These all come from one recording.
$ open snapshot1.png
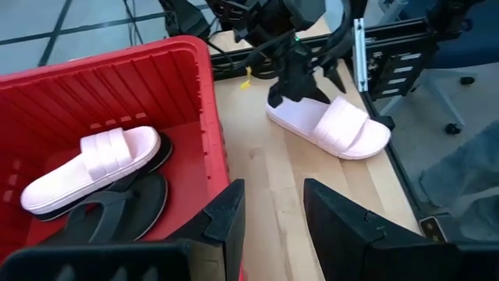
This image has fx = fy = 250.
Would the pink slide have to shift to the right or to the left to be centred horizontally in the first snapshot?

right

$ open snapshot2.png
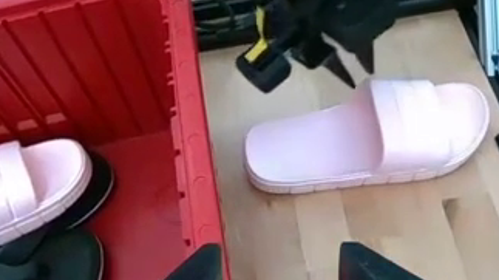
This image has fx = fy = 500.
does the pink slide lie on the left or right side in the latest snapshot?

right

